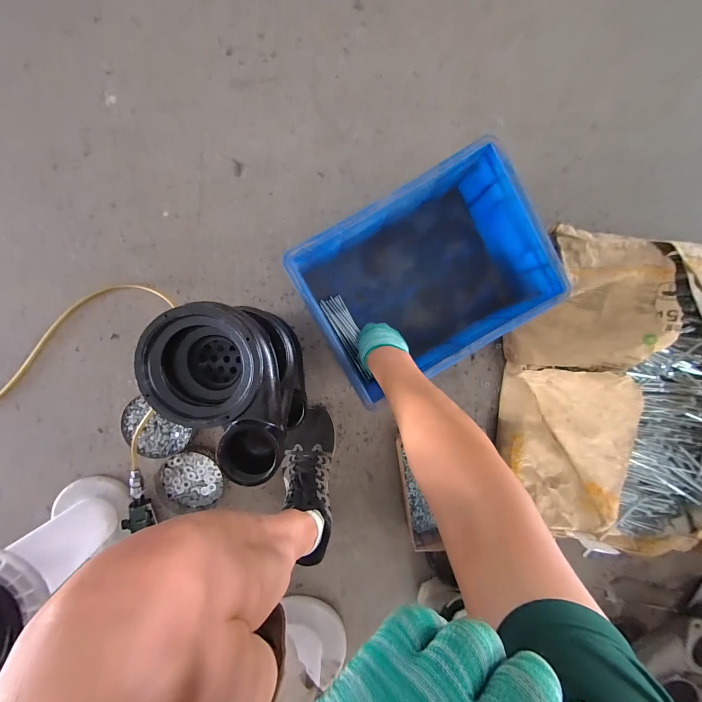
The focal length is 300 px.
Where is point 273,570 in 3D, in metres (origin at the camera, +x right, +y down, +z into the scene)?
(-0.084, 0.237, 0.319)

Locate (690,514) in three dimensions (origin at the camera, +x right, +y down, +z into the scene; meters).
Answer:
(0.726, 0.349, 0.633)

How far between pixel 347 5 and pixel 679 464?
1.155 m

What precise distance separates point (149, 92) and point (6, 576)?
0.830m

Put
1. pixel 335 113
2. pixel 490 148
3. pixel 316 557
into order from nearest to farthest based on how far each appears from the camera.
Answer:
1. pixel 490 148
2. pixel 316 557
3. pixel 335 113

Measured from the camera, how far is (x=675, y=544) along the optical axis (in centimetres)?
65.0

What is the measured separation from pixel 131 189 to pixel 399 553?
0.939 meters

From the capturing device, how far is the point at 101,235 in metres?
0.597

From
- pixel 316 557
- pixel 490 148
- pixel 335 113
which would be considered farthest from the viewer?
pixel 335 113

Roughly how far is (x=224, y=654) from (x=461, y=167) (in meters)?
0.678

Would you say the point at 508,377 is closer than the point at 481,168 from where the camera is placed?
No

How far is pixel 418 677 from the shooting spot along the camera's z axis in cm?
12.7

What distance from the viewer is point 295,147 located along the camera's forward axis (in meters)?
0.595

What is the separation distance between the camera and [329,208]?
0.609 m

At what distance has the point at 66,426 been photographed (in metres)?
0.601

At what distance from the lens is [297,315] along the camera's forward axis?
2.044 feet

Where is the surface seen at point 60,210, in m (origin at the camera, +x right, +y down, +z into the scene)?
(-0.597, -0.289, 0.608)

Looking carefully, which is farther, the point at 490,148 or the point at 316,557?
the point at 316,557

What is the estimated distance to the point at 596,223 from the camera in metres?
0.628

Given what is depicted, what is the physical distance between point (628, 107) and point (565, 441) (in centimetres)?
66.4

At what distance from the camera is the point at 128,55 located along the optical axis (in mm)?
576

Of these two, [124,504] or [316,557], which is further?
[124,504]

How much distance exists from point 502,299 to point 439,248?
6.69 inches
